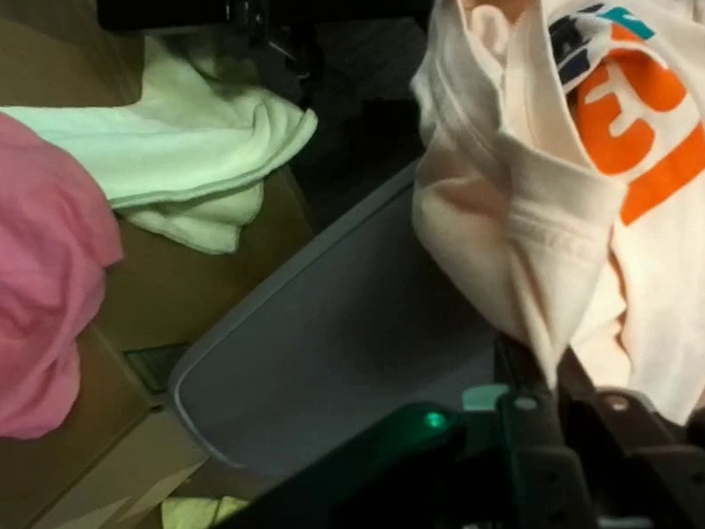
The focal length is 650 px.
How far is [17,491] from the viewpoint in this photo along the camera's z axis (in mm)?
474

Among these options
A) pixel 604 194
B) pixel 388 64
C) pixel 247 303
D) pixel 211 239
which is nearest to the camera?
pixel 604 194

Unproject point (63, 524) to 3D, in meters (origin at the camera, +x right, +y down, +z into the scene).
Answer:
(-0.219, 0.199, 0.516)

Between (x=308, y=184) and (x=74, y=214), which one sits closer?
(x=74, y=214)

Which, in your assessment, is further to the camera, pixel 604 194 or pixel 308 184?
pixel 308 184

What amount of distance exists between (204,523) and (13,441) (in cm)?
30.8

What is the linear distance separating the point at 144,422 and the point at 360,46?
1165mm

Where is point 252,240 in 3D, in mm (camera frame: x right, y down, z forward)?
(-105, -25, 705)

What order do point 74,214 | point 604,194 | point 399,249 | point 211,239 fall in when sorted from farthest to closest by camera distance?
point 211,239
point 74,214
point 399,249
point 604,194

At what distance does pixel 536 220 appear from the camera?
0.15m

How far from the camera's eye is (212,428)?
34.4cm

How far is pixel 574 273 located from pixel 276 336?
0.650ft

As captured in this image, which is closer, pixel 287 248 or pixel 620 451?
pixel 620 451

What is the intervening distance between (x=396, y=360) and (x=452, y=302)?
0.04 metres

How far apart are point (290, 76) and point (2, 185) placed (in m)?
0.37

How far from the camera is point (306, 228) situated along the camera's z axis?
26.99 inches

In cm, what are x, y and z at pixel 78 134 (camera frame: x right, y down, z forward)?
(-22.1, -10.5, 55.9)

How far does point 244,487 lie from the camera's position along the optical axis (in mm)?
705

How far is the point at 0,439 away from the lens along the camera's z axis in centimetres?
47.9

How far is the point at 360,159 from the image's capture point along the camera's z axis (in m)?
1.45

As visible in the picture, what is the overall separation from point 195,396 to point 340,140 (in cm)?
117.9

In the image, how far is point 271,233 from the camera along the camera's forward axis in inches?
27.48

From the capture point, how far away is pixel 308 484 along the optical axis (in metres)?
0.10
